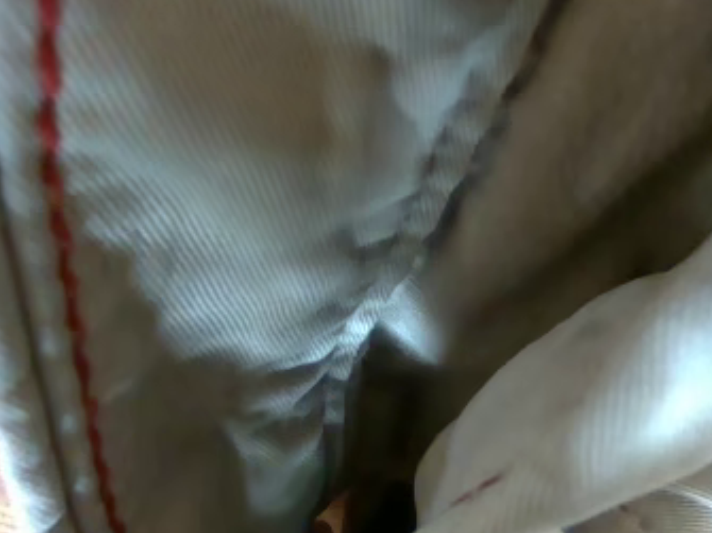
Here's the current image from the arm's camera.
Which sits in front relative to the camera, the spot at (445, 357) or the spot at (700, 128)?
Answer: The spot at (700, 128).
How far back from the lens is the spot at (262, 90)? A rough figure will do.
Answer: 71 mm.
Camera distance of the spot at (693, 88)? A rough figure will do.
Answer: 67 mm.
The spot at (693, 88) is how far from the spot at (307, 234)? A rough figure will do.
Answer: 45 mm.
